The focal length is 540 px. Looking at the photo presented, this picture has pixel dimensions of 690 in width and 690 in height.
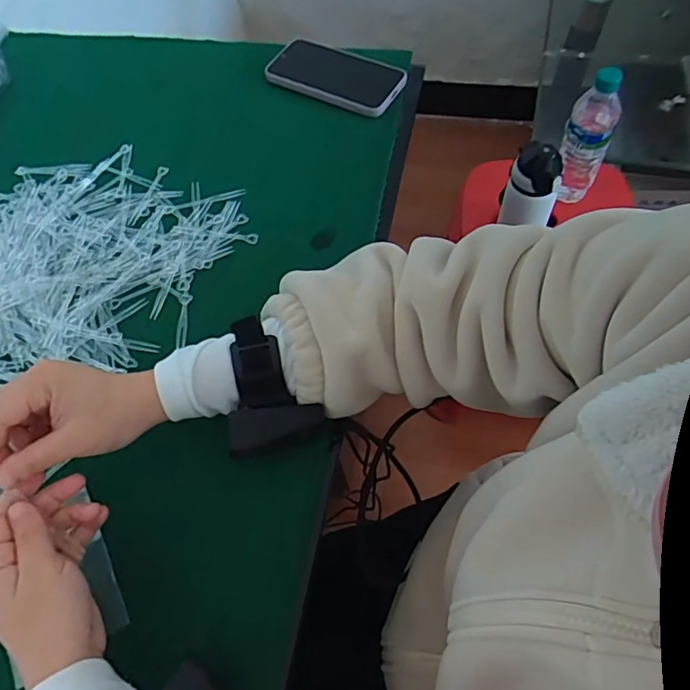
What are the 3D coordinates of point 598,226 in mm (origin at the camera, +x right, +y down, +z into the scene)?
(156, -73, 332)

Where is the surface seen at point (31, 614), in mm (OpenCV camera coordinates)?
(-187, 161, 322)

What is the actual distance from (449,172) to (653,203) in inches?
22.71

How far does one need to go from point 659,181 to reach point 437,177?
0.617 meters

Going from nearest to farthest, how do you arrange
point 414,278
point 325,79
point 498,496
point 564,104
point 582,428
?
point 582,428 → point 498,496 → point 414,278 → point 325,79 → point 564,104

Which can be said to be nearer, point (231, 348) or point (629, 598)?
point (629, 598)

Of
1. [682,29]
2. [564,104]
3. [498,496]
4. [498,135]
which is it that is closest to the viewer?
[498,496]

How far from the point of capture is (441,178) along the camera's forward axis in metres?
1.619

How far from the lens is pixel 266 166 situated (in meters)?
0.649

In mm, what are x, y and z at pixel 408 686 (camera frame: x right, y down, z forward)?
(53, 284, 449)

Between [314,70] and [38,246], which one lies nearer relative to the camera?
[38,246]

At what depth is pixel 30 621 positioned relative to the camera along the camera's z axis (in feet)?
1.048

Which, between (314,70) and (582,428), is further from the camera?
(314,70)

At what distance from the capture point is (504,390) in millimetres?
356

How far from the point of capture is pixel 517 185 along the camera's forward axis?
2.527 ft

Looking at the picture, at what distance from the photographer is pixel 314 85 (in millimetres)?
608

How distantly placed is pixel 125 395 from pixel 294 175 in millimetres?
375

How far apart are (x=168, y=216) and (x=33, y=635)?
37.9 centimetres

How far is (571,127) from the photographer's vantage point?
30.99 inches

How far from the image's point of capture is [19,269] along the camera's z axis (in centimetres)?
52.0

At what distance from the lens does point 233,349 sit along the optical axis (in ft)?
1.311

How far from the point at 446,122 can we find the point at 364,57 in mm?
1043

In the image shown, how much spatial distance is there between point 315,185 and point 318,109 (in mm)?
87
